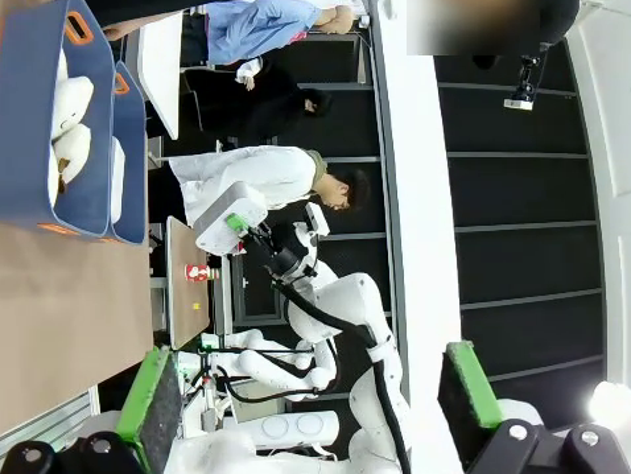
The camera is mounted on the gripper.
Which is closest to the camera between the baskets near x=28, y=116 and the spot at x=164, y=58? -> baskets near x=28, y=116
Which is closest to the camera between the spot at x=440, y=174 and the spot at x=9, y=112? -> spot at x=9, y=112
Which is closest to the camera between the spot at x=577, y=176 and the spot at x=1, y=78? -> spot at x=1, y=78
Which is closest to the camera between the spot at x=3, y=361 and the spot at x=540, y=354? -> spot at x=3, y=361
